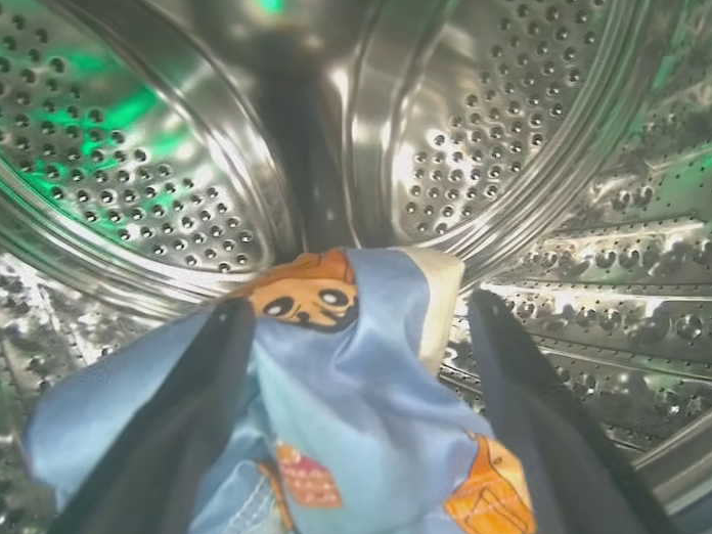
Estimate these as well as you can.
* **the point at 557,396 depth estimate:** 0.076 m
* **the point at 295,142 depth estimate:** 0.348 m
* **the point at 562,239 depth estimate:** 0.375 m
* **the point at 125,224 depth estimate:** 0.387 m
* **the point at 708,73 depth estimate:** 0.283 m
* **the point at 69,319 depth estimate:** 0.352 m
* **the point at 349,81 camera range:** 0.331 m
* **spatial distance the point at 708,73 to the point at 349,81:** 0.221 m
